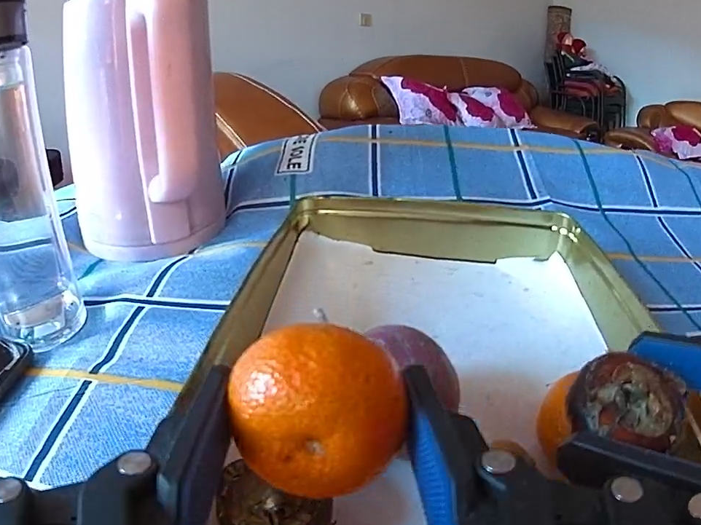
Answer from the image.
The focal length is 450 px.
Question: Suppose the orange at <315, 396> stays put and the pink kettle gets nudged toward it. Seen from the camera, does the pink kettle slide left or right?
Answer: right

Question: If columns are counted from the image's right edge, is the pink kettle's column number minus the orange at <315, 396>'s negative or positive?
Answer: positive

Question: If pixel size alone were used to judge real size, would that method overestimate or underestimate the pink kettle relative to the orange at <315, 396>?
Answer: underestimate

